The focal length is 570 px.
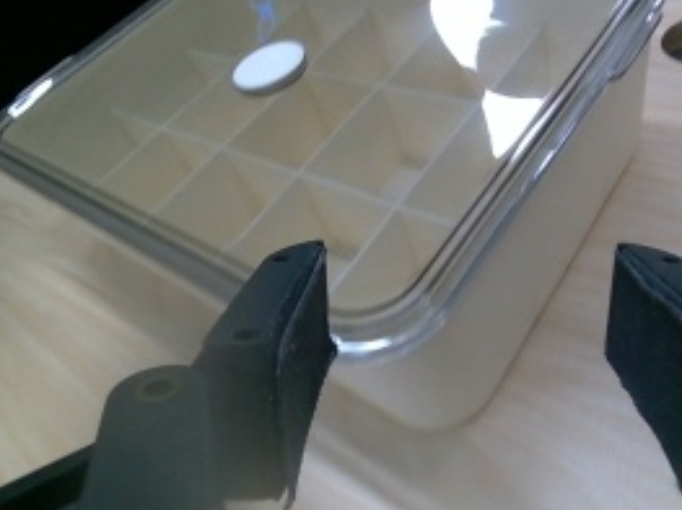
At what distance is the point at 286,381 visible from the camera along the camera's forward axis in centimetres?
7.8

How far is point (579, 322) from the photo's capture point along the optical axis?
21.3 centimetres

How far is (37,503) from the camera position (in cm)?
6.8

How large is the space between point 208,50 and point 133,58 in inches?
1.75

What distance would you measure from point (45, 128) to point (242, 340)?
30.3cm

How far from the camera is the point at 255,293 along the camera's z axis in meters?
0.09

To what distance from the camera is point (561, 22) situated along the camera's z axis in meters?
0.25

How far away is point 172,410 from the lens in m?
0.07

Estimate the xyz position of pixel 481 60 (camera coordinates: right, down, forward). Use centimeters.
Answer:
(7.6, -10.6, 29.7)

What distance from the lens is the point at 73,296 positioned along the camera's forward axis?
0.34 m

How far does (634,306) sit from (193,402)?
0.07 m

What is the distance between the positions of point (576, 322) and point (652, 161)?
0.309ft

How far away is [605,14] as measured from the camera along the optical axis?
236 mm

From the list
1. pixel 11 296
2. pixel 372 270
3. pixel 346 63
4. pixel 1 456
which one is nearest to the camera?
pixel 372 270

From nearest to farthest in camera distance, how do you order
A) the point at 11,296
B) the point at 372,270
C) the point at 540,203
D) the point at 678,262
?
1. the point at 678,262
2. the point at 540,203
3. the point at 372,270
4. the point at 11,296

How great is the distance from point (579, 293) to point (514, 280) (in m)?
0.05

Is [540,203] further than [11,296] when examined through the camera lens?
No

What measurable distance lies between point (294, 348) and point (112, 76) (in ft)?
1.05

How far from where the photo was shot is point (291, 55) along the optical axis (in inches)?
10.09

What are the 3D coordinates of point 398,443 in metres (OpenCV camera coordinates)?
(0.022, 0.071, 0.212)

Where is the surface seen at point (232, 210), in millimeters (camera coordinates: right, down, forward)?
(-54, -22, 295)

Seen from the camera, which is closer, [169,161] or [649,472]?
[649,472]

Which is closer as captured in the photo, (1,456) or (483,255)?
(483,255)
